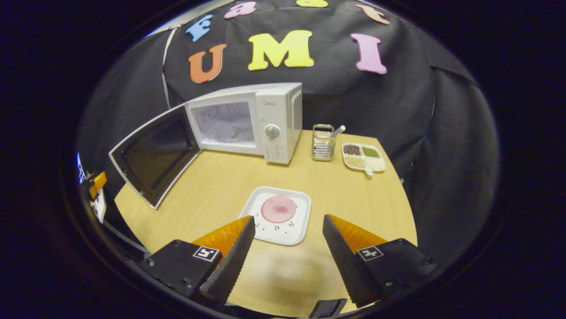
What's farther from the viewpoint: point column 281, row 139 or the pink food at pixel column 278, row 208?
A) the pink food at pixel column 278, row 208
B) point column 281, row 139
B
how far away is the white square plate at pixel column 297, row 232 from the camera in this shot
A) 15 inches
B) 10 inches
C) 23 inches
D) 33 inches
B
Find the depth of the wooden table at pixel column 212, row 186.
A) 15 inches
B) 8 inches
A
